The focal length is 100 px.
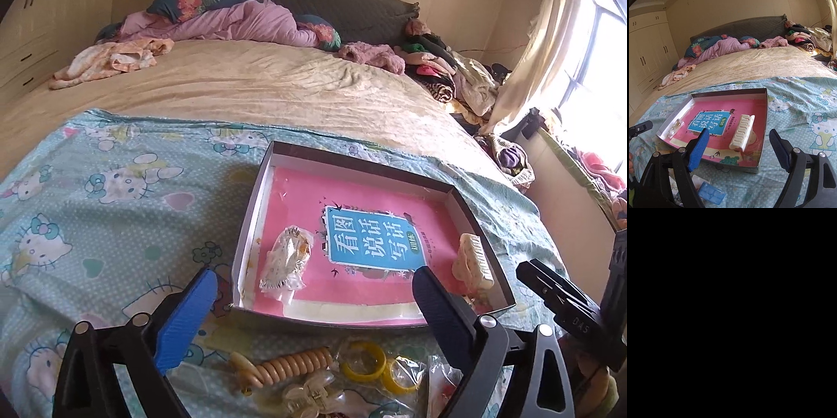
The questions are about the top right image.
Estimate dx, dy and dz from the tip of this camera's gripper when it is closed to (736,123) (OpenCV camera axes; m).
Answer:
(0.000, 0.009, 0.108)

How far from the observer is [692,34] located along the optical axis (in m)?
1.898

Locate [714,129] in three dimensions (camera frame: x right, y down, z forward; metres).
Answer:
(-0.048, 0.064, 0.240)

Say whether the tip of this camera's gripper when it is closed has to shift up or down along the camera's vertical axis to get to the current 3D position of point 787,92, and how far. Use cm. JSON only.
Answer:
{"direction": "up", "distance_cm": 7.4}

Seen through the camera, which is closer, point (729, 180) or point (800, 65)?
point (729, 180)

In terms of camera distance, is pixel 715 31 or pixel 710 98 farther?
pixel 715 31

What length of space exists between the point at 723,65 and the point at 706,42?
80.9cm

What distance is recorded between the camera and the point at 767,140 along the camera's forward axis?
0.182 metres

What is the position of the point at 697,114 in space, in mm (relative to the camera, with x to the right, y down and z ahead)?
(-120, 36, 316)

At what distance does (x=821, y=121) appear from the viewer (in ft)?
0.509

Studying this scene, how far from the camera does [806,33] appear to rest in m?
0.873

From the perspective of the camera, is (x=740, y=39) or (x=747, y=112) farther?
(x=740, y=39)

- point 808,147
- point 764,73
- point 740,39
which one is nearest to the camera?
point 808,147

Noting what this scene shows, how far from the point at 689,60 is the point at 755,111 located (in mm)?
1429

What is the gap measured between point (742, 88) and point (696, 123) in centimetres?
21.4

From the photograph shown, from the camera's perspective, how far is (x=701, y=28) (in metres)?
1.768

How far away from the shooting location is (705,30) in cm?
178.6

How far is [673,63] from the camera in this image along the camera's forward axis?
2.249 m

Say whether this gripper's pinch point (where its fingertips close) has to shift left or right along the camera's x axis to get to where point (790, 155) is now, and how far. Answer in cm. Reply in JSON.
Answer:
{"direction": "right", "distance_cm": 3.6}

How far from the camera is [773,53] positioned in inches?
30.90

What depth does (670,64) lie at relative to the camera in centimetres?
216.6

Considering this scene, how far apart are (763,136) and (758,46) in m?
1.445

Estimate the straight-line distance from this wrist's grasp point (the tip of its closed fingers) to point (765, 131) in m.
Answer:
0.054

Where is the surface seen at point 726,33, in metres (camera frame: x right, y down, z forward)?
(-0.144, -1.415, 1.609)

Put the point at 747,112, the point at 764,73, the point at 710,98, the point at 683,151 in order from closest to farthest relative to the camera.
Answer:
the point at 683,151
the point at 747,112
the point at 710,98
the point at 764,73

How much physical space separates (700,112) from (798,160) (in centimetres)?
31.5
